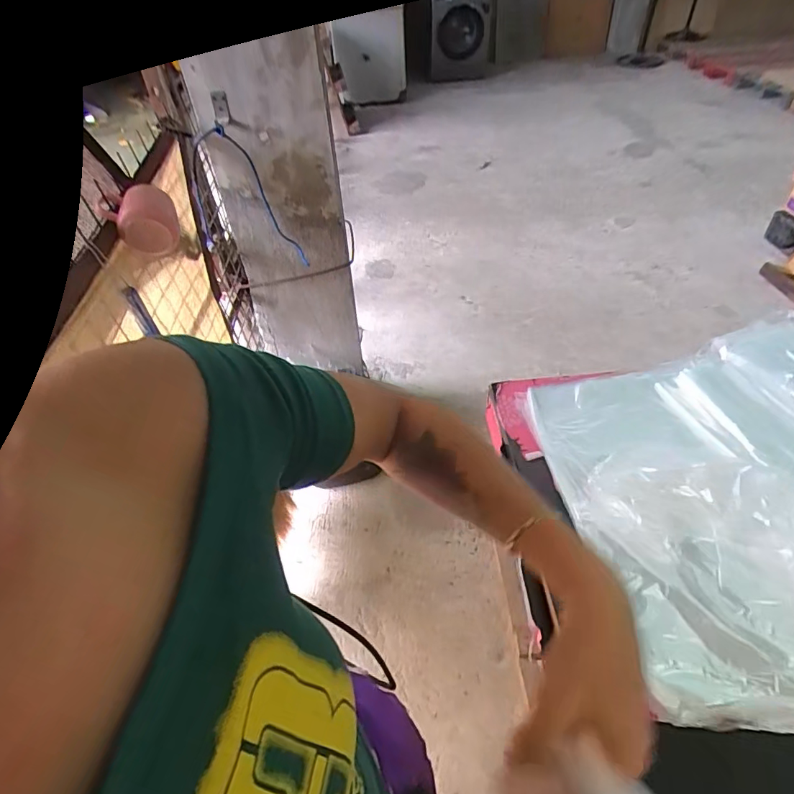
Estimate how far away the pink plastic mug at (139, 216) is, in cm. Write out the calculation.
Endpoints: (100, 215), (177, 215)
True span ~ 12.9 cm
Apparent span = 177 - 100 = 77 px
Focal length ~ 490 px
Distance from the camera = focal length * true span / apparent span = 490 * 12.9 / 77 = 82.1 cm
